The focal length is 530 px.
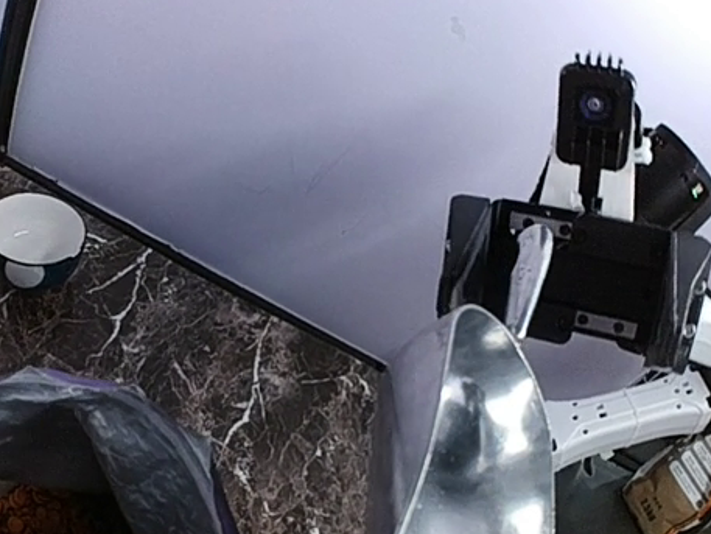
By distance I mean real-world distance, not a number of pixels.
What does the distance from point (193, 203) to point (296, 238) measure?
14.4 centimetres

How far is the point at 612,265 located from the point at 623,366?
54.7 centimetres

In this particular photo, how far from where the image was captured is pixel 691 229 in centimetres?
30.9

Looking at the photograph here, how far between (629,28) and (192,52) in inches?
19.11

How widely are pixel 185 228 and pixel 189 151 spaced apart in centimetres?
11.0

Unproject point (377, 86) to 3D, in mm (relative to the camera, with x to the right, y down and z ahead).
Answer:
(24, -198, 563)

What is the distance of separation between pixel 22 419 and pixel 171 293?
1.500ft

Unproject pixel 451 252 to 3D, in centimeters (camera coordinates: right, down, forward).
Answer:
(4.0, -0.6, 22.1)

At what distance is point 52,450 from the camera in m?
0.180

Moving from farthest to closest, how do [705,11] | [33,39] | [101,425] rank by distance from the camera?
[33,39], [705,11], [101,425]

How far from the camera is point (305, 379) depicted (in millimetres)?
602

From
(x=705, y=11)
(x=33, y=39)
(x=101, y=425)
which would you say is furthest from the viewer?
(x=33, y=39)

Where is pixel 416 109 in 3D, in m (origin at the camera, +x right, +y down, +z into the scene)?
(0.066, -0.173, 0.569)

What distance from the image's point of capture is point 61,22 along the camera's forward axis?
1.869 ft

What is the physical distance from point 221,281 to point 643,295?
1.713 feet

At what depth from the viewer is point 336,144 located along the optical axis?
1.986ft

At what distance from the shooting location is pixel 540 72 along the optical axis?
0.523 metres

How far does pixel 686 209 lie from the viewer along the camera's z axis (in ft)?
0.947

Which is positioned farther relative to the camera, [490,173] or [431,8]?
[490,173]

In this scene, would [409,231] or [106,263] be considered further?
[409,231]

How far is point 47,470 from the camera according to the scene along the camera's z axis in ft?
0.656

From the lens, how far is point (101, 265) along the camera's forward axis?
1.862 ft

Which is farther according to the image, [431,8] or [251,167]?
[251,167]
